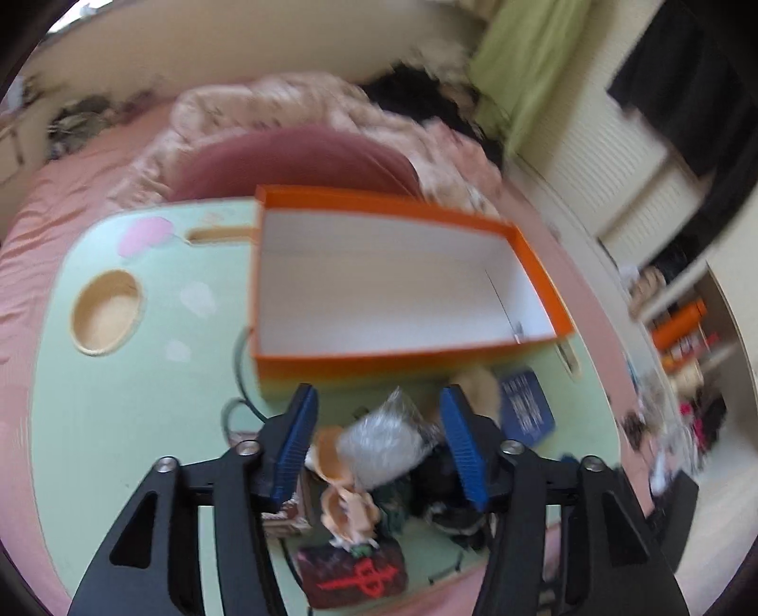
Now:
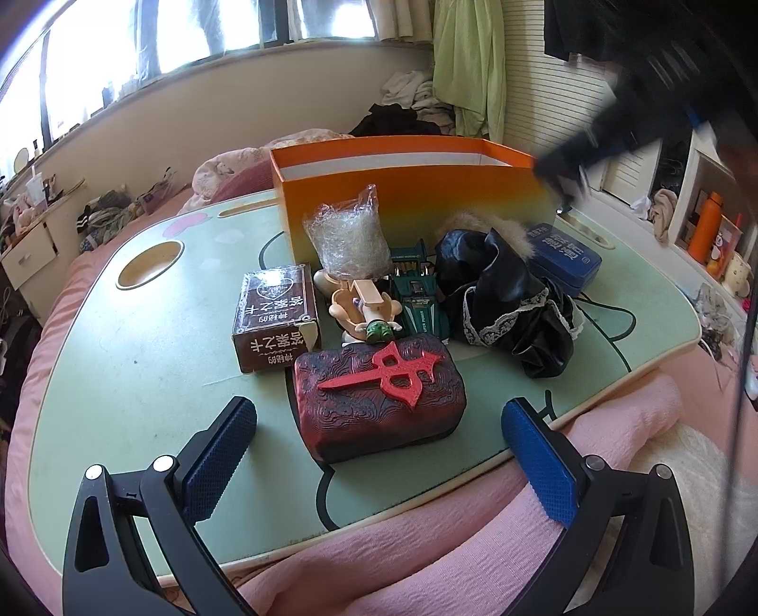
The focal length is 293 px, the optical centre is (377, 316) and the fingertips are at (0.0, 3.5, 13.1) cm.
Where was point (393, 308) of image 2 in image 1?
[374, 514]
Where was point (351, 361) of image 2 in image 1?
[340, 567]
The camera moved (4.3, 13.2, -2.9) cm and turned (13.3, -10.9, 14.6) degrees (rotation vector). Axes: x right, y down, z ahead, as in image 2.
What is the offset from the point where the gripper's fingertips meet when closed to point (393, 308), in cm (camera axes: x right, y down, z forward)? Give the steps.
Same point in image 1: (374, 514)
Lens distortion: too large to triangulate
Estimated depth ≈ 12.5 cm
Right of the camera = (x - centre x) × depth / focal length = (393 - 377) × 12.5 / 293 = 0.7 cm
Down from the camera = (y - centre y) × depth / focal length = (308 - 316) × 12.5 / 293 = -0.3 cm
Offset = (right, down, depth) - fingertips = (0.7, -0.3, 12.5) - (0.0, 3.5, 13.1) = (0.7, -3.8, -0.6) cm
Between the fingers? no
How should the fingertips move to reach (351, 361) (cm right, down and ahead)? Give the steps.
Same point in image 1: (340, 567)
Lens distortion: too large to triangulate
Estimated depth ≈ 10.0 cm
Right of the camera = (x - centre x) × depth / focal length = (351 - 377) × 10.0 / 293 = -0.9 cm
Down from the camera = (y - centre y) × depth / focal length = (361 - 316) × 10.0 / 293 = 1.5 cm
Offset = (right, down, depth) - fingertips = (-0.9, 1.5, 10.0) - (0.0, 3.5, 13.1) = (-0.9, -2.0, -3.1) cm
Between the fingers? no
